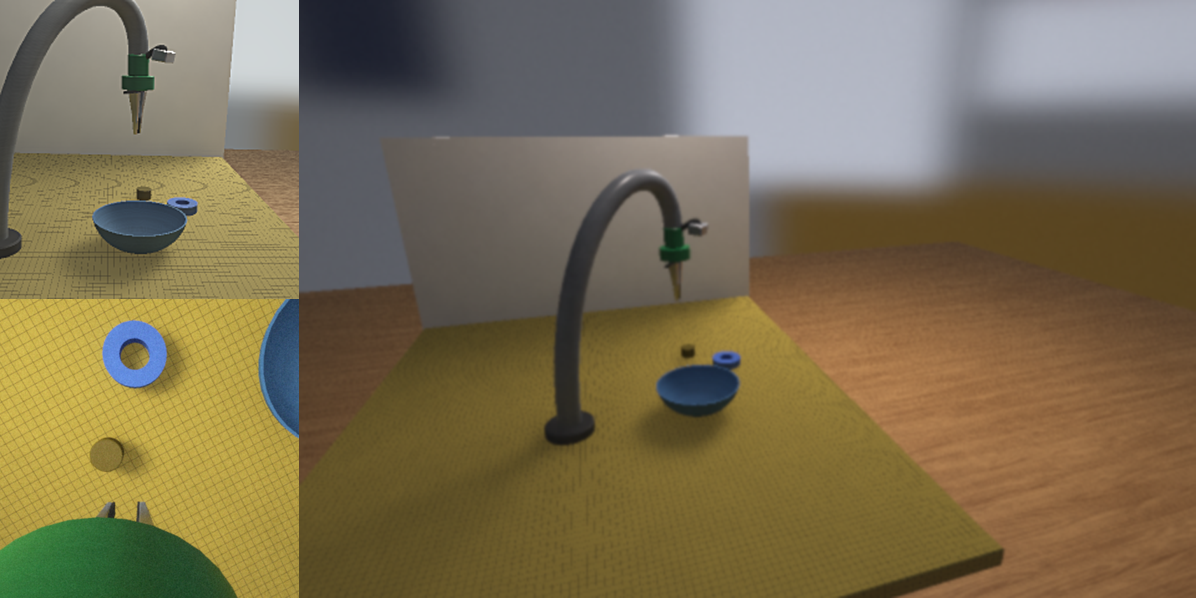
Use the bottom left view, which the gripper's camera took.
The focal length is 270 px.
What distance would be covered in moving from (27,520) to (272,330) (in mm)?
340

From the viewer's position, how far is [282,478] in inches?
12.91

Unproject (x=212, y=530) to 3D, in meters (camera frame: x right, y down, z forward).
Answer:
(0.076, 0.100, 0.334)

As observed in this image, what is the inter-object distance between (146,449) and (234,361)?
14.1cm

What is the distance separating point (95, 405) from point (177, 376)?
0.320 ft

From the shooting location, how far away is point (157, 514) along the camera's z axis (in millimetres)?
329

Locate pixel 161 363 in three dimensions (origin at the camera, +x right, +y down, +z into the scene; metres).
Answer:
(0.013, -0.089, 0.288)

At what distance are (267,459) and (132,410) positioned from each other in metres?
0.170

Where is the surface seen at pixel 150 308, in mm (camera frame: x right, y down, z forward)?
(1, -152, 299)

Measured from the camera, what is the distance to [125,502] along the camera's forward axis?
32.5cm

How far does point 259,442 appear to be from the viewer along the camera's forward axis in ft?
1.055

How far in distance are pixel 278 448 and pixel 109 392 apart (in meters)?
0.208

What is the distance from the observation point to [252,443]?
12.65 inches

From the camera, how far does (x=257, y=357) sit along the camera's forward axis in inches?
12.16

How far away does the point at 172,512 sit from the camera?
32.9 centimetres

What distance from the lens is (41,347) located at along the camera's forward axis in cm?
30.0

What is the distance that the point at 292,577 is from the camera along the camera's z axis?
13.59 inches
